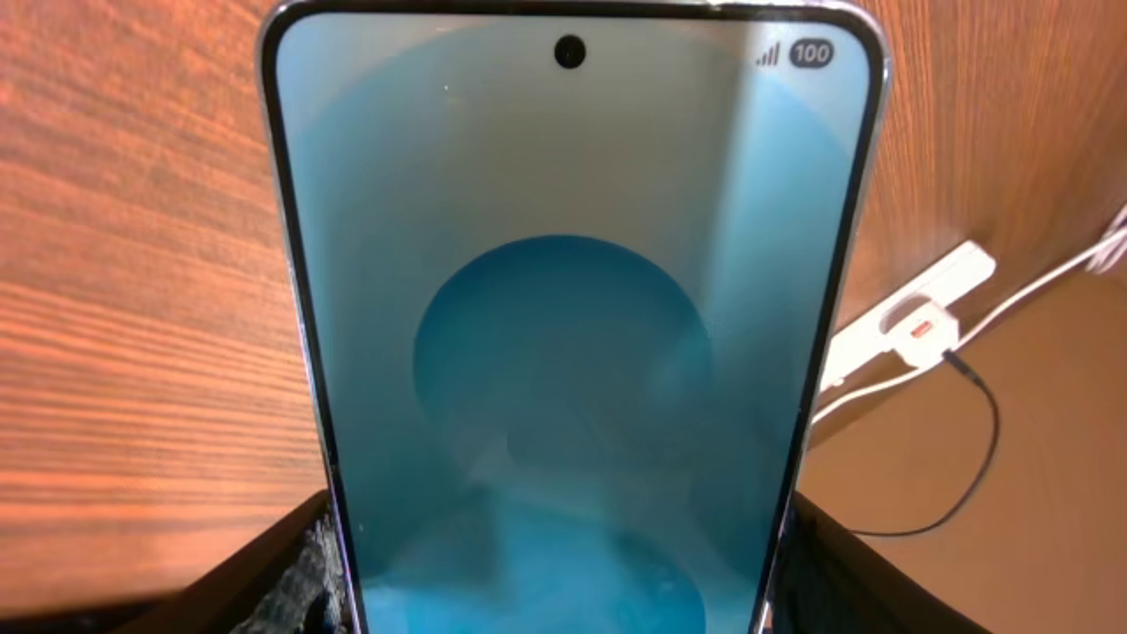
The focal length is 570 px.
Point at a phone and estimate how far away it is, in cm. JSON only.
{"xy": [569, 168], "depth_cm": 6.8}
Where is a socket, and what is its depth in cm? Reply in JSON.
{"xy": [964, 266], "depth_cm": 46.7}
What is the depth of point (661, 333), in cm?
7.5
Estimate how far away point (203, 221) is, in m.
0.17
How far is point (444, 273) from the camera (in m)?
0.07
